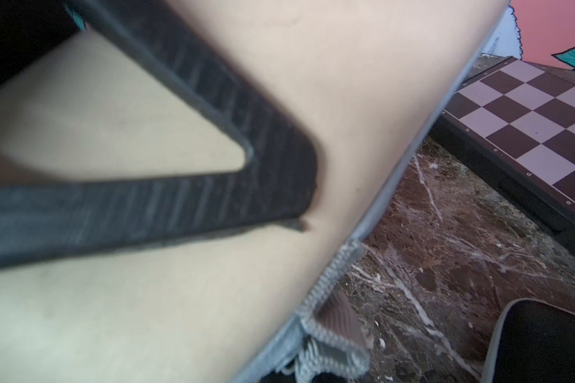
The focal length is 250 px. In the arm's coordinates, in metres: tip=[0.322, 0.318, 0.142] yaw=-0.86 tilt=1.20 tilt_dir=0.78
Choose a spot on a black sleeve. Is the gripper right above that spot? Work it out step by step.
Black sleeve: pixel (567, 349)
Spot straight below the gripper: (326, 361)
Offset right in the picture: about 0.140 m
Offset up in the picture: about -0.002 m
Picture right, in the arm's axes = (cos(yaw), sin(yaw)) = (cos(-0.86), sin(-0.86)) = (0.652, -0.758)
Picture up, in the arm's axes = (-sin(yaw), cos(yaw)) = (0.758, 0.652)
Move = offset right * picture right + offset up * picture up = 0.140 * (0.652, -0.758) + (-0.002) * (0.758, 0.652) = (0.090, -0.107) m
New position = tip + move = (0.322, 0.318) + (0.090, -0.107) = (0.412, 0.211) m
Length of the move = sqrt(0.090^2 + (-0.107)^2) = 0.140 m
Lined up (within 0.02 m)? 0.140 >= 0.02, so no
